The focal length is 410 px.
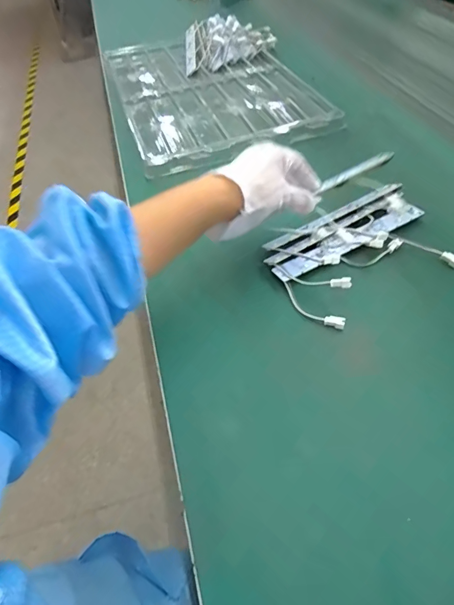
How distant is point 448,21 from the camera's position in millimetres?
932

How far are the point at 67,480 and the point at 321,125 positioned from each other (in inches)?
39.49

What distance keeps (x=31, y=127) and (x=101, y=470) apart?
1951 mm

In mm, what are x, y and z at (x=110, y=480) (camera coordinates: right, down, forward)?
(-298, 457, 1048)

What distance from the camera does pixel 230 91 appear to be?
0.74 metres

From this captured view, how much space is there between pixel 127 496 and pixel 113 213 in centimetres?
92.2

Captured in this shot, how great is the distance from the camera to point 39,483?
40.80 inches

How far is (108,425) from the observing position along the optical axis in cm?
111.2

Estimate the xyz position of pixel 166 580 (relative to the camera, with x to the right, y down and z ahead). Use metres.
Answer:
(-0.063, 0.293, 0.431)

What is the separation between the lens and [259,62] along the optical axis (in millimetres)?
810

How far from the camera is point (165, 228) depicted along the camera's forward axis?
1.162 feet

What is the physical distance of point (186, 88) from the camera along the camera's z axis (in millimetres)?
767

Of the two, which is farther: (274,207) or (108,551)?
(108,551)

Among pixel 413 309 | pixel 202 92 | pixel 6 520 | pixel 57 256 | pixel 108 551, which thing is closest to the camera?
pixel 57 256

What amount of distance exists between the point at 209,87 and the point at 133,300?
0.59m

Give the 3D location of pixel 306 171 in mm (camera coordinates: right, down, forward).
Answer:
(85, -139, 435)

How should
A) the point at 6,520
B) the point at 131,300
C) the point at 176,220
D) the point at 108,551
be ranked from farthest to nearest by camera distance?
the point at 6,520, the point at 108,551, the point at 176,220, the point at 131,300

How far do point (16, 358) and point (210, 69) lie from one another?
2.435ft

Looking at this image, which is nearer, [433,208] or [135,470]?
[433,208]

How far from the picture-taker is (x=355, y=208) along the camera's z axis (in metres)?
0.49

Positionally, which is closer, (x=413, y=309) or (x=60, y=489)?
(x=413, y=309)

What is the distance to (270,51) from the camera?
2.779 ft

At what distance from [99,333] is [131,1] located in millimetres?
1444
